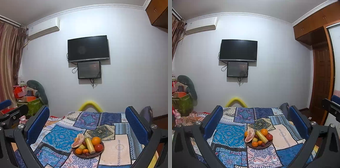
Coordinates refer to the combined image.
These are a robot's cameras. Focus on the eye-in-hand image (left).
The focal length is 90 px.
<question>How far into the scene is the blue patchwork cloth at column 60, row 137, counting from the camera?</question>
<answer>About 552 millimeters from the camera.</answer>
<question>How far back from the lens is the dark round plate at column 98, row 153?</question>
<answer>380 millimeters, roughly.</answer>
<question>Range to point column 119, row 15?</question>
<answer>I'd estimate 1337 millimeters.</answer>
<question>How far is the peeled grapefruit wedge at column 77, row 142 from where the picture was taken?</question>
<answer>I'd estimate 460 millimeters.</answer>
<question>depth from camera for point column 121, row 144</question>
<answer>444 millimeters.</answer>
